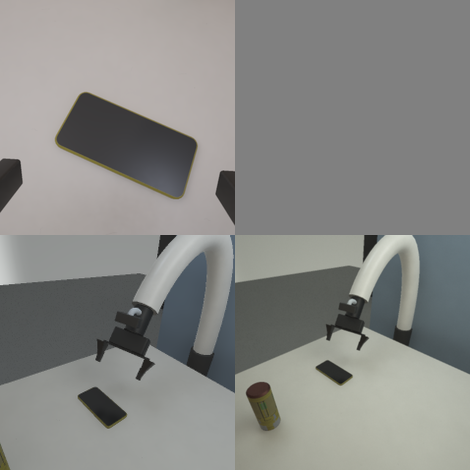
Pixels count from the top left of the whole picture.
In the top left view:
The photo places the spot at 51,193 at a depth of 0.205 m.
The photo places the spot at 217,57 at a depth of 0.282 m.
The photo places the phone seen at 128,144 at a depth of 0.221 m.
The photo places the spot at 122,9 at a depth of 0.295 m.
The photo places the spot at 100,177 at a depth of 0.215 m.
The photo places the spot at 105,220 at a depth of 0.202 m.
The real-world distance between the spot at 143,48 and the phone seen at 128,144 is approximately 0.130 m.
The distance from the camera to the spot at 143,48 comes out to 0.275 m.
